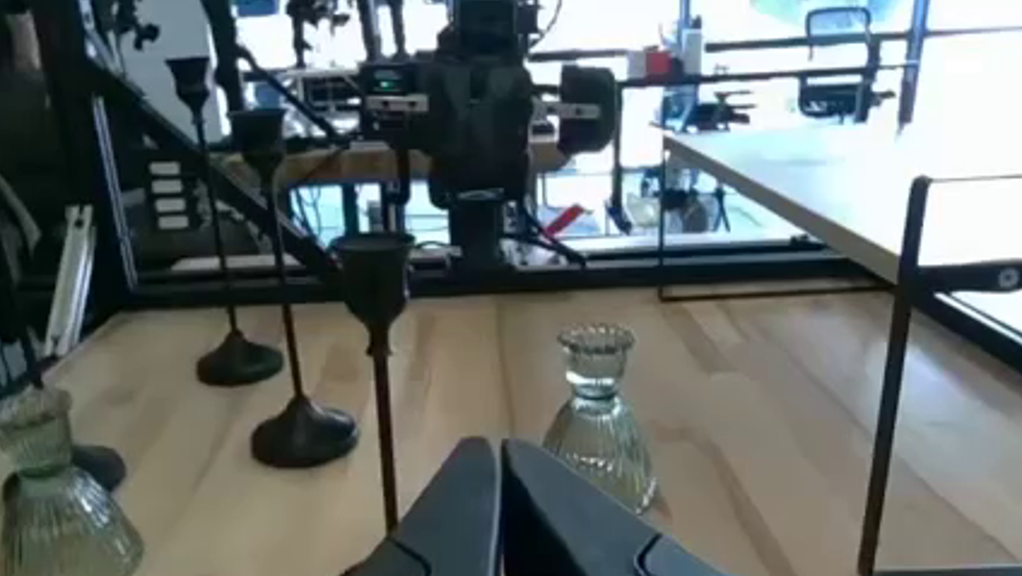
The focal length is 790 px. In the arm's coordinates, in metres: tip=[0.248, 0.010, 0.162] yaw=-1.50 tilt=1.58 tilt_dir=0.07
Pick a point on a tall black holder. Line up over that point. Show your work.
Tall black holder: pixel (309, 435)
Where the gripper would land: below the picture
Error right in the picture ≈ -0.103 m
Error up in the picture ≈ 0.340 m
Picture right, in the arm's axes = (cos(yaw), sin(yaw)) = (cos(-1.50), sin(-1.50)) = (0.071, -0.997)
Picture up, in the arm's axes = (-sin(yaw), cos(yaw)) = (0.997, 0.071)
Move = error right × picture right + error up × picture up = -0.103 × (0.071, -0.997) + 0.340 × (0.997, 0.071) = (0.332, 0.127) m
New position = tip + move = (0.248, 0.010) + (0.332, 0.127) = (0.580, 0.137) m
Length of the move = √(0.332² + 0.127²) = 0.355 m
Lined up already (within 0.02 m)? 0.355 ≥ 0.02, so no
